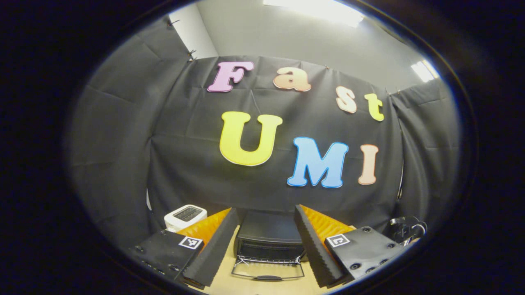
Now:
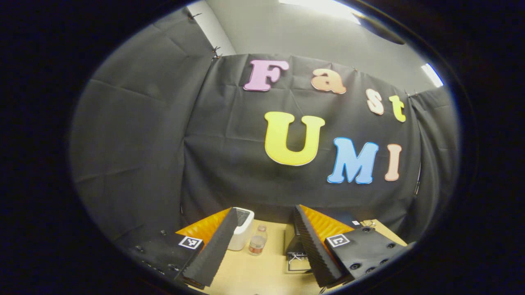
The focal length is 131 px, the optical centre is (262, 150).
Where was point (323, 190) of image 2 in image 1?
[283, 193]
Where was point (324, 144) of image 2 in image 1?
[284, 144]
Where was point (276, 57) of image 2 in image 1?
[244, 58]
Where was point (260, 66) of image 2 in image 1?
[226, 68]
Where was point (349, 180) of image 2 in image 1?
[314, 183]
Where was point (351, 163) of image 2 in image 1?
[314, 165]
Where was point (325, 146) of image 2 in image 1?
[285, 146]
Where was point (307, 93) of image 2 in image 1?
[269, 92]
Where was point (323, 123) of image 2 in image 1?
[280, 121]
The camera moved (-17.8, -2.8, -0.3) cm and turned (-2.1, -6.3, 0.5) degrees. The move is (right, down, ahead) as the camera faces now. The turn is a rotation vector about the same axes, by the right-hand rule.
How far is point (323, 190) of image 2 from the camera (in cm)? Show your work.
Match in image 1: (283, 193)
Lens distortion: too large to triangulate
Depth by eye ≈ 70.5 cm
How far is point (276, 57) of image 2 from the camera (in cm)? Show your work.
Match in image 1: (244, 58)
Lens distortion: too large to triangulate
Depth by eye ≈ 79.4 cm
